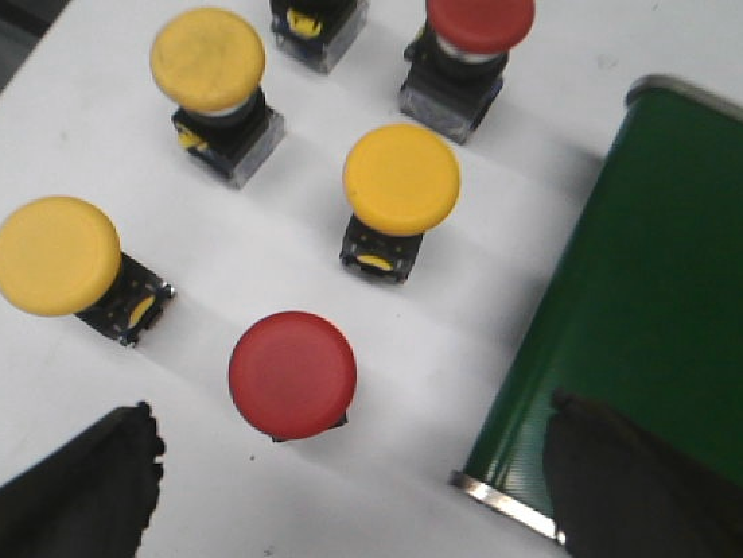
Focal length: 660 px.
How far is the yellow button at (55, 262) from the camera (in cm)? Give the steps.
Actual size ≈ 3.7 cm
Endpoints: (55, 197), (55, 314)
Size in pixels = 314 - 197 = 117 px
Distance = focal length · actual size / size in pixels = 660 · 3.7 / 117 = 20.9 cm
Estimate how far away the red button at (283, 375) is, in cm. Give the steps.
Actual size ≈ 3.8 cm
Endpoints: (229, 375), (356, 375)
Size in pixels = 356 - 229 = 127 px
Distance = focal length · actual size / size in pixels = 660 · 3.8 / 127 = 19.7 cm
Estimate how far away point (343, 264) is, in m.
0.282
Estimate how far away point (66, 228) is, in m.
0.206
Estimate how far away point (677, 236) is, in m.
0.220
